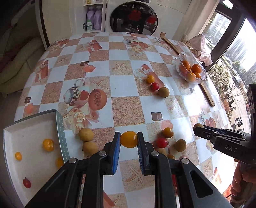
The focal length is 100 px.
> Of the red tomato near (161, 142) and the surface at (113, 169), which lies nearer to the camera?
The surface at (113, 169)
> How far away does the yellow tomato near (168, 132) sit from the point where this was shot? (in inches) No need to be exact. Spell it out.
Seven inches
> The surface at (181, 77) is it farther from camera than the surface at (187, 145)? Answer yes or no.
Yes
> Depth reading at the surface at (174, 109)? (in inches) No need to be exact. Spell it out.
Nine inches
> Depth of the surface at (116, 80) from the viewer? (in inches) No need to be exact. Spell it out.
Nine inches
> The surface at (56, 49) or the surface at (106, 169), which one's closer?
The surface at (106, 169)
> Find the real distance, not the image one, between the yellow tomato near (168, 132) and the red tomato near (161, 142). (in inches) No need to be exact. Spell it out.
One inch
